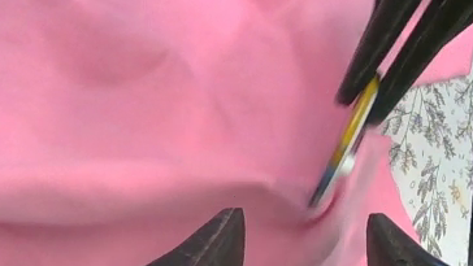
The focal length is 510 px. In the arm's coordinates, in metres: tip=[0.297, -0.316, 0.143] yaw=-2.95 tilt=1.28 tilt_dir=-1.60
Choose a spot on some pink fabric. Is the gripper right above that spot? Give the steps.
Pink fabric: at (134, 18)
Going straight down, the gripper lands at: (156, 263)
Gap right in the image ≈ -0.027 m
Gap up in the image ≈ 0.121 m
Image right, in the arm's axes = (cos(yaw), sin(yaw)) = (cos(-2.95), sin(-2.95)) = (-0.982, -0.190)
Image up, in the arm's axes = (-sin(yaw), cos(yaw)) = (0.190, -0.982)
Move = gap right × image right + gap up × image up = -0.027 × (-0.982, -0.190) + 0.121 × (0.190, -0.982) = (0.050, -0.114) m
Goal = tip + move = (0.297, -0.316) + (0.050, -0.114) = (0.347, -0.430) m
Distance to move = √(0.050² + (-0.114)²) = 0.124 m
Lined up (within 0.02 m)? 0.124 ≥ 0.02, so no
